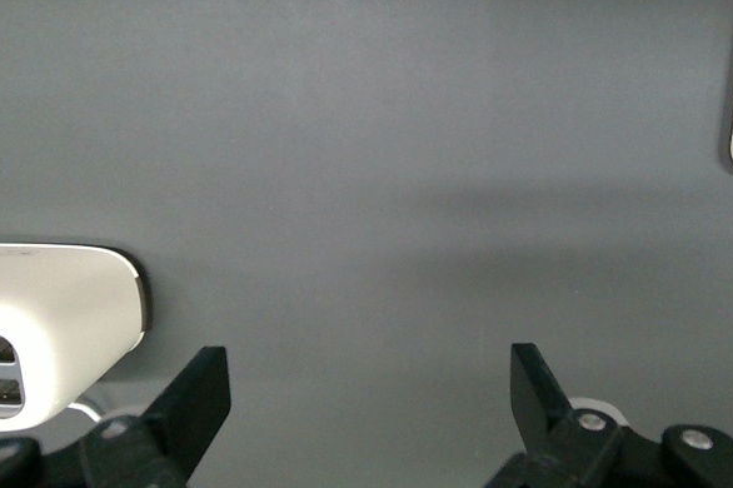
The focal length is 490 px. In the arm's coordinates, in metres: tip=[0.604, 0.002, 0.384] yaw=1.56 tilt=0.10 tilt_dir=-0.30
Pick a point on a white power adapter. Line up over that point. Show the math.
White power adapter: pixel (70, 300)
Spot straight below the gripper: (402, 185)
Gap right in the image ≈ -0.321 m
Gap up in the image ≈ -0.090 m
Image right, in the arm's axes = (cos(yaw), sin(yaw)) = (cos(1.56), sin(1.56)) = (0.011, 1.000)
Image up, in the arm's axes = (-sin(yaw), cos(yaw)) = (-1.000, 0.011)
Move = gap right × image right + gap up × image up = -0.321 × (0.011, 1.000) + (-0.090) × (-1.000, 0.011) = (0.086, -0.322) m
Goal = tip + move = (0.604, 0.002) + (0.086, -0.322) = (0.690, -0.320) m
Distance to move = √(0.086² + (-0.322)²) = 0.333 m
Lined up to begin with (within 0.02 m)? 0.333 ≥ 0.02, so no
